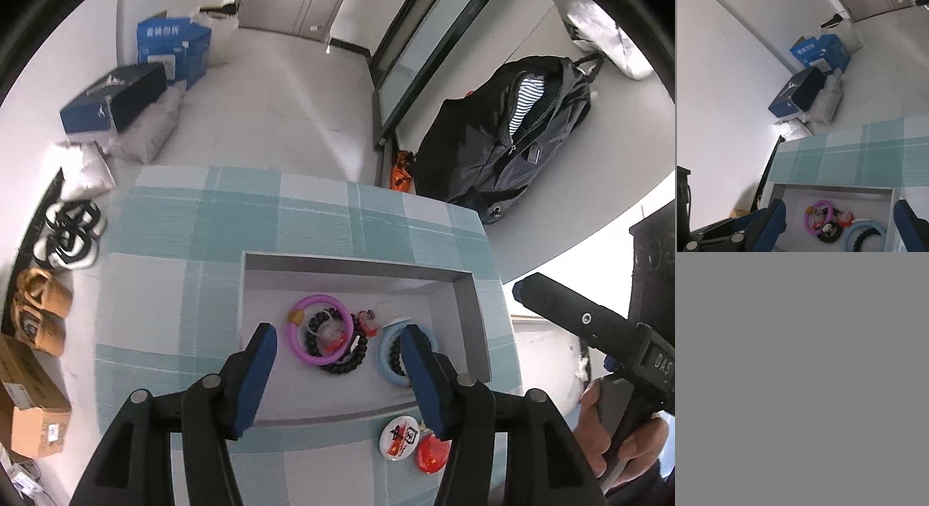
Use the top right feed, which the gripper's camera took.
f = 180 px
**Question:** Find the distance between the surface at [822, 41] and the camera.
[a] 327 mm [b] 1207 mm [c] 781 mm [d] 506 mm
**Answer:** [b] 1207 mm

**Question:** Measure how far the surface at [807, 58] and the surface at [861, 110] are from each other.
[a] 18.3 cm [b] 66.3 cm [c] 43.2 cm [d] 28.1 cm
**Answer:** [b] 66.3 cm

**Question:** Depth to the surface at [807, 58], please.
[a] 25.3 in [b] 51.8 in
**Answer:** [b] 51.8 in

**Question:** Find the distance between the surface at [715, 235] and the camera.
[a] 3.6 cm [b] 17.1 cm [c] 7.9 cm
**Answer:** [b] 17.1 cm

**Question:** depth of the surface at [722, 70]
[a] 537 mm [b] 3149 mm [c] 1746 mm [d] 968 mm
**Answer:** [d] 968 mm

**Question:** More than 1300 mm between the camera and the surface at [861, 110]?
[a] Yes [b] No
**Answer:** [b] No

